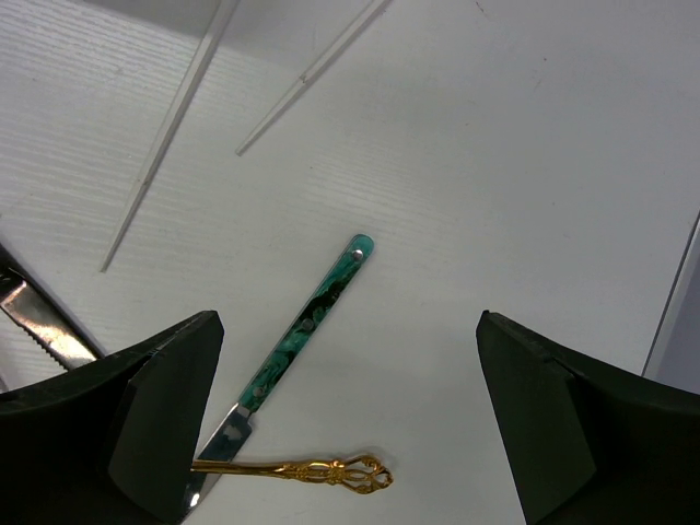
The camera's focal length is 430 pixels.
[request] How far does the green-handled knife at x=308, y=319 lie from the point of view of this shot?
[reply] 23.5 centimeters.
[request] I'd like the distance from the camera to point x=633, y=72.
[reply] 25.1 centimeters.
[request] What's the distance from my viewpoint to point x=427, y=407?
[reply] 26.2 centimeters.
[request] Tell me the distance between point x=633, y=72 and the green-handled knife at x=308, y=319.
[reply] 23.8 centimeters.
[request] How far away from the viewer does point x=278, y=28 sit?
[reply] 21.4 centimeters.
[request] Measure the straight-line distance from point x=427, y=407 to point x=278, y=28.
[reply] 22.7 centimeters.
